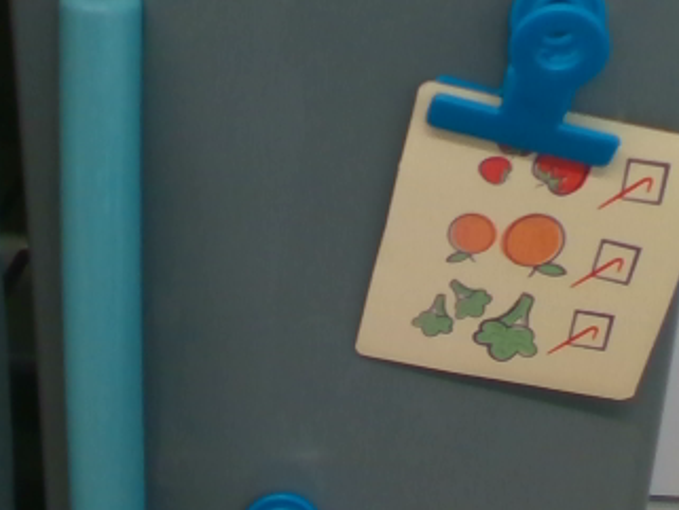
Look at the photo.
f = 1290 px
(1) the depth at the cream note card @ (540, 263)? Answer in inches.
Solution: about 12.9 in
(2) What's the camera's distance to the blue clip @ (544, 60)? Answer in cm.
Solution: about 29.8 cm
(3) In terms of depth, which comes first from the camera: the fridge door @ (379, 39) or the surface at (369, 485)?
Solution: the fridge door @ (379, 39)
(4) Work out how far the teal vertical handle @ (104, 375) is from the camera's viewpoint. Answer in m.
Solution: about 0.331 m
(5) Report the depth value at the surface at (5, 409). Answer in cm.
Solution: about 35.5 cm
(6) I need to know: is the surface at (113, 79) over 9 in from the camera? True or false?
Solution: true
